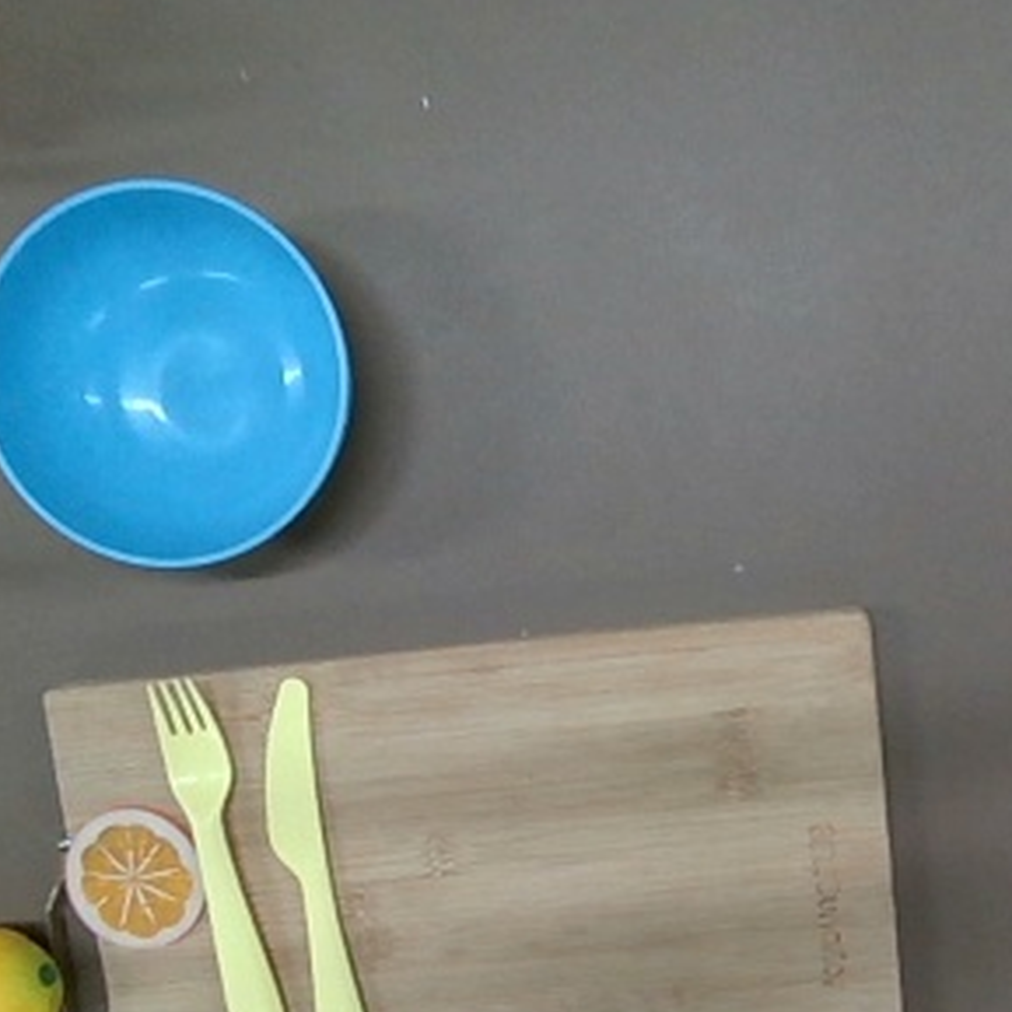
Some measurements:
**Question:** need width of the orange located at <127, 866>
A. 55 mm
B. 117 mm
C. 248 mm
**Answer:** A.

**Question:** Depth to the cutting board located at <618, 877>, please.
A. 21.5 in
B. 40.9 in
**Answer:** A.

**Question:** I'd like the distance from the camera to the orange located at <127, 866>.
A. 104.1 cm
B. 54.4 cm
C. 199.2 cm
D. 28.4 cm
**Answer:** B.

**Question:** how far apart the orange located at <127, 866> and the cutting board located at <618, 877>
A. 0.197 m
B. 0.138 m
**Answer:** A.

